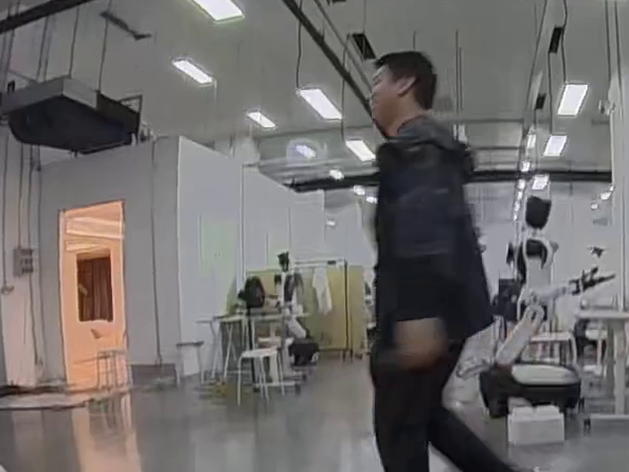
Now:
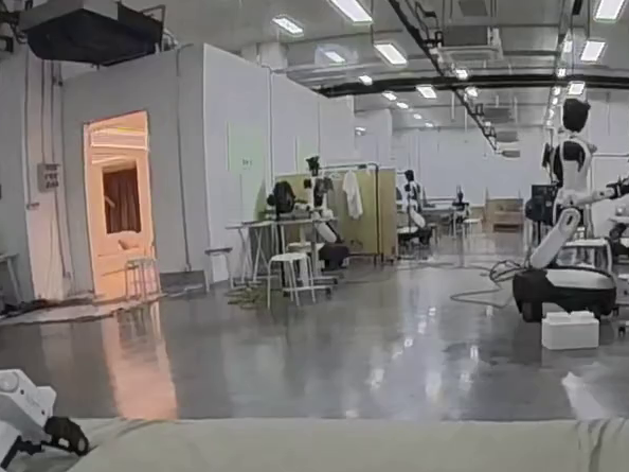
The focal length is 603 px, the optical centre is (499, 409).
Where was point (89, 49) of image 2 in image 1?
[68, 135]
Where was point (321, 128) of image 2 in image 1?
[292, 223]
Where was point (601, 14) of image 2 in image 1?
[563, 109]
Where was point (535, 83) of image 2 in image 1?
[500, 178]
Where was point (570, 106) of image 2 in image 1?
[532, 204]
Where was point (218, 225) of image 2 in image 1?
[190, 318]
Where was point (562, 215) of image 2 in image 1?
[527, 311]
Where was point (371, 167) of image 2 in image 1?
[340, 262]
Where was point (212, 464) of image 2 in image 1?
out of view
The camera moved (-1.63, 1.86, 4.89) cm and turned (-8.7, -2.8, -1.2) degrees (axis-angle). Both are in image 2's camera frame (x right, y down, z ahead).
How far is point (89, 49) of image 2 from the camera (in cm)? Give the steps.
In image 1: (68, 135)
Lens distortion: too large to triangulate
Estimated depth ≈ 499.5 cm
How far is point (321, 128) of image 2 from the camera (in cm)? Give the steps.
In image 1: (292, 223)
Lens distortion: too large to triangulate
Estimated depth ≈ 660.3 cm
